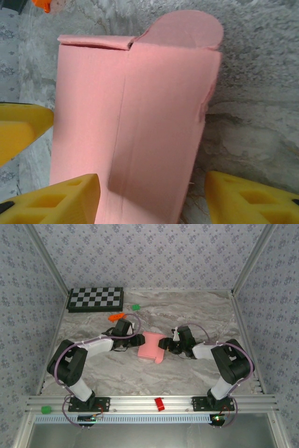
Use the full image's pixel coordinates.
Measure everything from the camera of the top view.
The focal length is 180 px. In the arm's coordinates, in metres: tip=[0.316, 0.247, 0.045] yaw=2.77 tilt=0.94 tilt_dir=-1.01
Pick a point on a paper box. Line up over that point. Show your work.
Paper box: pixel (130, 116)
Spot straight below the gripper: (151, 181)
Error right in the image ≈ 0.003 m
Error up in the image ≈ 0.032 m
Image right, in the arm's axes = (cos(yaw), sin(yaw)) = (cos(2.77), sin(2.77)) = (-0.932, 0.363)
Image up, in the arm's axes = (-sin(yaw), cos(yaw)) = (-0.363, -0.932)
Move = error right × image right + error up × image up = 0.003 × (-0.932, 0.363) + 0.032 × (-0.363, -0.932) = (-0.014, -0.029) m
Target = tip + move = (0.316, 0.247) + (-0.014, -0.029) = (0.302, 0.218) m
Length of the move = √((-0.014)² + (-0.029)²) = 0.032 m
Lined up before the move (within 0.02 m)? 0.032 ≥ 0.02, so no
